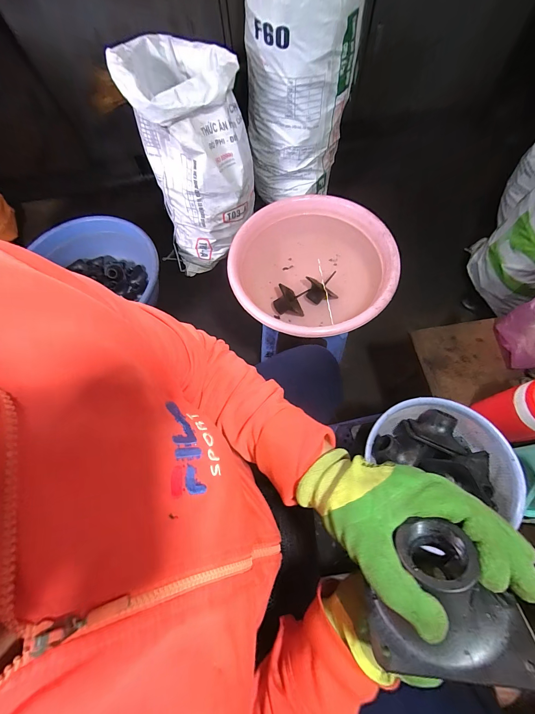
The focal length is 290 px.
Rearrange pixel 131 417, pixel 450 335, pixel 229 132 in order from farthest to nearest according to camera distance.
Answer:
1. pixel 229 132
2. pixel 450 335
3. pixel 131 417

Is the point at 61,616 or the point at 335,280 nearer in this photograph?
the point at 61,616

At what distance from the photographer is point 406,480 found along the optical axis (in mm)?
207

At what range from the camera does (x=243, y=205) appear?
4.026ft

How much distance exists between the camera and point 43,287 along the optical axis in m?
0.169

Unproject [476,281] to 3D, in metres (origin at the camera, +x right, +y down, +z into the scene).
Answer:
(0.916, -0.332, 1.282)

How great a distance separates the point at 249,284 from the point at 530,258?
96.2 centimetres

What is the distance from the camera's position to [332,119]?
1176mm

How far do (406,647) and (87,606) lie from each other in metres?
0.185

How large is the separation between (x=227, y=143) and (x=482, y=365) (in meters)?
1.087

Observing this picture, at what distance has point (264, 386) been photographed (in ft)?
1.036

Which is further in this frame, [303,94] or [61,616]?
[303,94]

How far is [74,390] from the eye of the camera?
0.527ft

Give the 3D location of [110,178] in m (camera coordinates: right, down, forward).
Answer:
(-0.844, -0.959, 1.574)

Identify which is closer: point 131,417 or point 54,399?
point 54,399

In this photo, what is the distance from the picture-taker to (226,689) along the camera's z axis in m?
0.177

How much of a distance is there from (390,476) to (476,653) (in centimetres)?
9.9

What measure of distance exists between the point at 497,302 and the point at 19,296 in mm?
1466

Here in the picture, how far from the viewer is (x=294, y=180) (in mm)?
1347

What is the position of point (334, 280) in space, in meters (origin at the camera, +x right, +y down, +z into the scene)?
(0.192, -0.219, 0.838)

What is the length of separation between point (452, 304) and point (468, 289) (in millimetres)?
90

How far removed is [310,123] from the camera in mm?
1131

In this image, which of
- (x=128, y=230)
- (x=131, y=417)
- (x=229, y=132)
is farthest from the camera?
(x=128, y=230)
